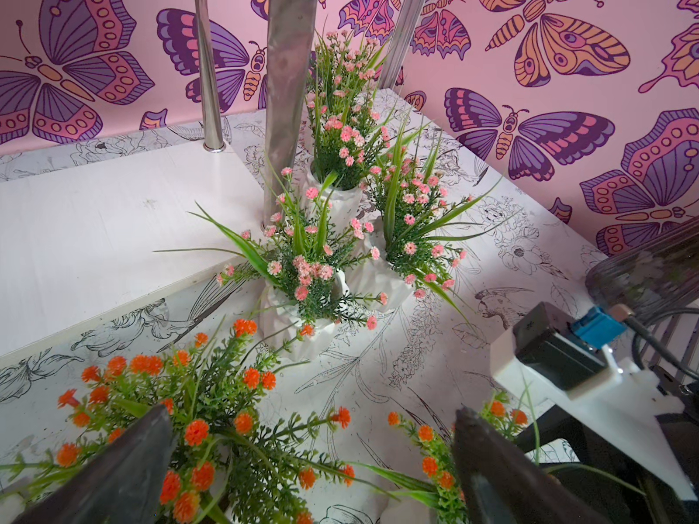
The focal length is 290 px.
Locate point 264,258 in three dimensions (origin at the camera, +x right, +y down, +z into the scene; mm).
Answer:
(-69, -3, 227)

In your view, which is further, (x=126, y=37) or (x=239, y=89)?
(x=239, y=89)

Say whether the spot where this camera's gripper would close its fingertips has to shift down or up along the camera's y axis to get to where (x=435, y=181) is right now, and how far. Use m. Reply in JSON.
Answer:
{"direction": "up", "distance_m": 0.122}

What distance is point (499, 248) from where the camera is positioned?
53.1 cm

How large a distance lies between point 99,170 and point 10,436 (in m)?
0.261

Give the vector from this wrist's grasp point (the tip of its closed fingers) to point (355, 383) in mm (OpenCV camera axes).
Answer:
(16, 77, 234)

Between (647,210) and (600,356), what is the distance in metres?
0.559

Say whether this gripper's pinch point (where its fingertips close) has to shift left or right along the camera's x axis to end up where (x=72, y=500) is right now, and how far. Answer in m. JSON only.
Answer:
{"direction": "left", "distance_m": 0.041}

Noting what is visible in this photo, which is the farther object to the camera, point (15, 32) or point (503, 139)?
point (503, 139)

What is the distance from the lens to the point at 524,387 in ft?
0.611

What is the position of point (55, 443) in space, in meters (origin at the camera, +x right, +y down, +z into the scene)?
(-0.251, 0.146, 0.223)

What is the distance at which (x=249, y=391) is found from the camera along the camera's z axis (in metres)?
0.148

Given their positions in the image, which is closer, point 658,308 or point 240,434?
point 240,434

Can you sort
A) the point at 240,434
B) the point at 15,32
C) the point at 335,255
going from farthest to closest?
the point at 15,32, the point at 335,255, the point at 240,434

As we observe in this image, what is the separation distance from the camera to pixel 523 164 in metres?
0.669

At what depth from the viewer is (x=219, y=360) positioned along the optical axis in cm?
15.0

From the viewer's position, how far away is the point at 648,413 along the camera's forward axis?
181mm

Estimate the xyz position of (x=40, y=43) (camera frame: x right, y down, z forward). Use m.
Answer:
(-0.421, -0.279, 0.345)

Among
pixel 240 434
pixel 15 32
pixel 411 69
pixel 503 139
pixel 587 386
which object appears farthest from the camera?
pixel 411 69

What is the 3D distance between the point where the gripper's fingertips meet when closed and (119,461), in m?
0.053

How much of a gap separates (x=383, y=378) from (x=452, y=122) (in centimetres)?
62.8

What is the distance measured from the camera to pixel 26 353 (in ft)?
0.674

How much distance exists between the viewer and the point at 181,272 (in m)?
0.277

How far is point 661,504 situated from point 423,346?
222mm

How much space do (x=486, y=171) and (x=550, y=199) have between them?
133mm

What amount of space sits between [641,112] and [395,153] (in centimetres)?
48.3

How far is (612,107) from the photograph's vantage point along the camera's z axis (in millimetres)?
546
